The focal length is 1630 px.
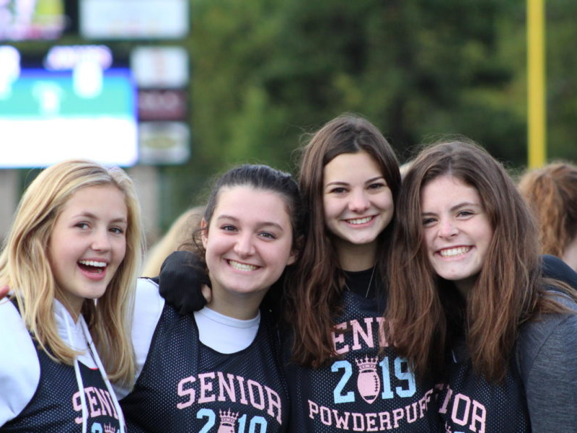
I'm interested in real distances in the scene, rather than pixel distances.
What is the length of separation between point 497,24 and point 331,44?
383 cm

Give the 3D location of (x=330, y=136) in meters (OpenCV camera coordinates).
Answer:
(0.15, -0.29, 5.79)

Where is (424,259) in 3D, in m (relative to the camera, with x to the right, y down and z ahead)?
(0.46, 0.15, 5.52)

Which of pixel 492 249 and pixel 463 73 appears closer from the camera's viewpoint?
pixel 492 249

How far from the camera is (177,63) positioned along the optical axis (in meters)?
22.8

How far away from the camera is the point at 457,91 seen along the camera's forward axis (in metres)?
36.8

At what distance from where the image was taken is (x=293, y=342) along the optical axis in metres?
5.59

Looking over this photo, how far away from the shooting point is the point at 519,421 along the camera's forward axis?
201 inches

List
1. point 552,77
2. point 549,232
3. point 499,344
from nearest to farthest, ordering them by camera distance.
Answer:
point 499,344
point 549,232
point 552,77

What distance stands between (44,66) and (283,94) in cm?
1719

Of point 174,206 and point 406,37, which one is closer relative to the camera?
point 174,206

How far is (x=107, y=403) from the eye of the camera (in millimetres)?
4964

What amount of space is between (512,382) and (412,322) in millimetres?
442

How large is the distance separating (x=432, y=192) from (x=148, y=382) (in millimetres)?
1142

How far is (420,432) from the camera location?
531cm

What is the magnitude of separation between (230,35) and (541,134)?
32.0 metres

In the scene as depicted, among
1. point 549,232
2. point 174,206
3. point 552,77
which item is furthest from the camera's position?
point 552,77

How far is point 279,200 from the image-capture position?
567 cm

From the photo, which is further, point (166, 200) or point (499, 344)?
point (166, 200)

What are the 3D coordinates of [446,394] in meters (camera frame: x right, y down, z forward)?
(0.52, 0.59, 5.43)

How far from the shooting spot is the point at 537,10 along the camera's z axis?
16.1 metres

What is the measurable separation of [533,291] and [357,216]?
2.43 feet

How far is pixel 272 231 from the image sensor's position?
5610 mm
